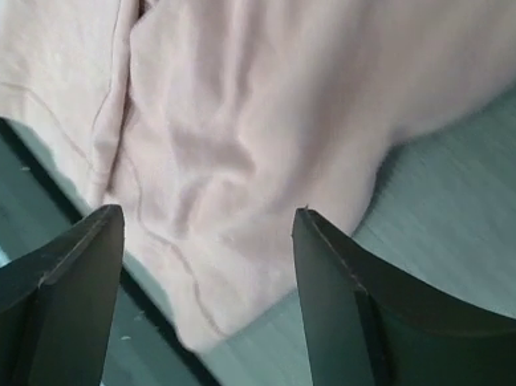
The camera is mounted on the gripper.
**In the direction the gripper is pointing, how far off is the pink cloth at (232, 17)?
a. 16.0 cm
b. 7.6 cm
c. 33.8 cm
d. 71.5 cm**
b

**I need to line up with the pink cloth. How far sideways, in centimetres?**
0.9 cm to the right

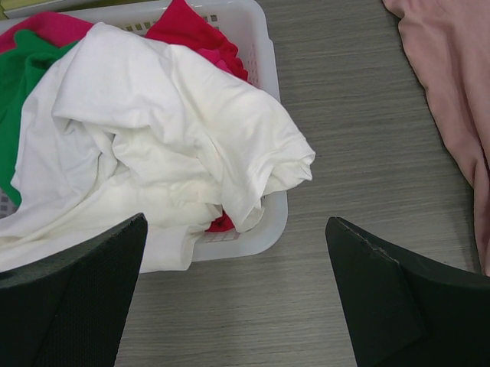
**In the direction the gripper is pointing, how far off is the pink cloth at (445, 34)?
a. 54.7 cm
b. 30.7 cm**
b

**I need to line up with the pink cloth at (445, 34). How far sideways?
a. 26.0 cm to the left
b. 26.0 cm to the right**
b

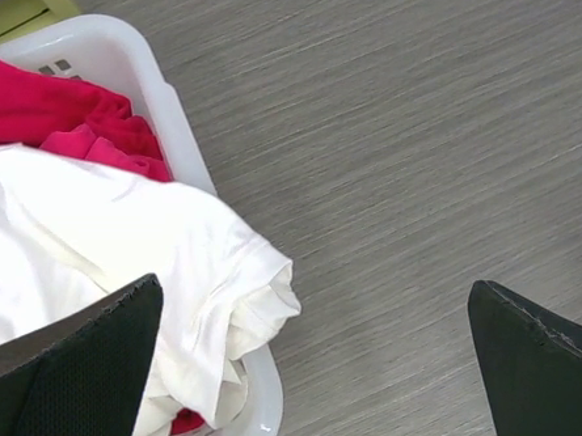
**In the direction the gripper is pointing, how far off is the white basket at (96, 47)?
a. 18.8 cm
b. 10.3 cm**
a

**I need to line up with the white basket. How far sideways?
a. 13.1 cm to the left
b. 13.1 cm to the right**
a

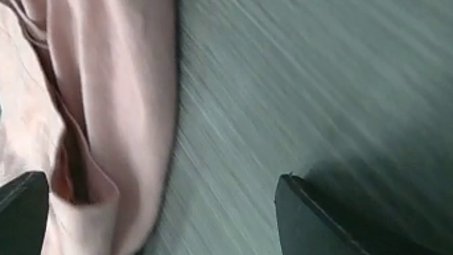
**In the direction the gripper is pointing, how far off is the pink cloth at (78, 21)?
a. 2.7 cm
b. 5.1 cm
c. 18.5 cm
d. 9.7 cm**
d

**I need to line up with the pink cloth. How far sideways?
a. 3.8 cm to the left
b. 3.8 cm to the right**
a

